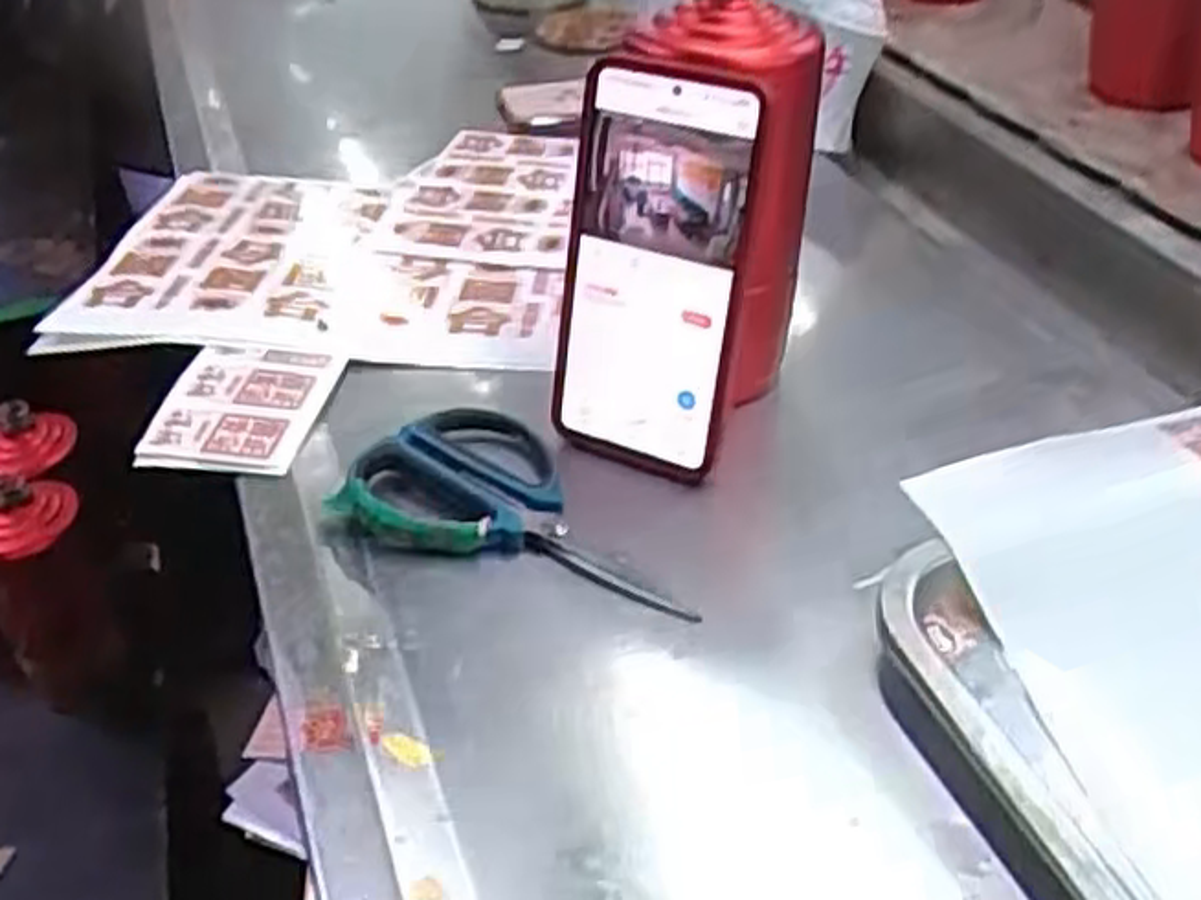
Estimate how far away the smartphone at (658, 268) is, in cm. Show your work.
Opposite edges: (677, 68), (629, 464)
Actual size across the line of sight ≈ 16.8 cm
Apparent size = √((677 − 629)² + (464 − 68)²) = 399 px
Focal length ≈ 1240 px
Distance = focal length × actual size / apparent size = 1240 × 16.8 / 399 = 52.2 cm
